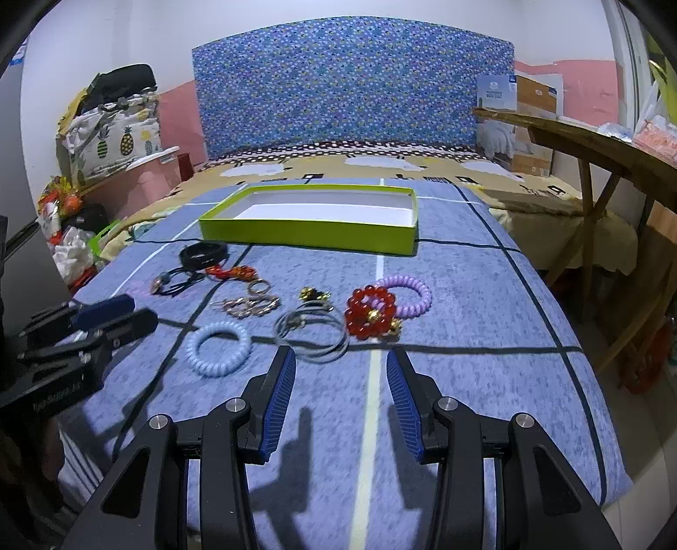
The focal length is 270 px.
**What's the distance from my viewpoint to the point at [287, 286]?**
246 mm

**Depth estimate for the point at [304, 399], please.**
147 mm

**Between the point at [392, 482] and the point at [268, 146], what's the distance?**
1661 mm

